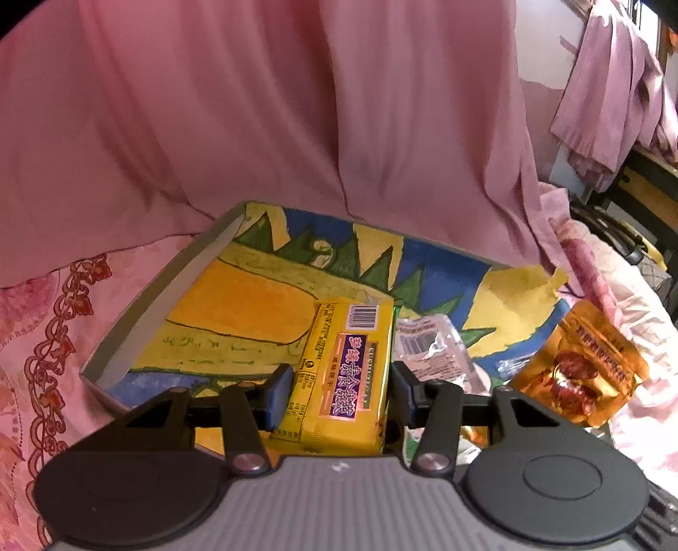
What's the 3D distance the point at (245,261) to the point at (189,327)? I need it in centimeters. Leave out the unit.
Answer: 9
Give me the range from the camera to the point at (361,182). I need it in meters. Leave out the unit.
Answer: 0.43
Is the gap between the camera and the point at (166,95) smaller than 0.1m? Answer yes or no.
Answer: No
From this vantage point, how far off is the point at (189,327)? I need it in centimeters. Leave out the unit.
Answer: 22
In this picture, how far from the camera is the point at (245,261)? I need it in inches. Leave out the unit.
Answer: 12
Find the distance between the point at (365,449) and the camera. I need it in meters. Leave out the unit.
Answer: 0.11
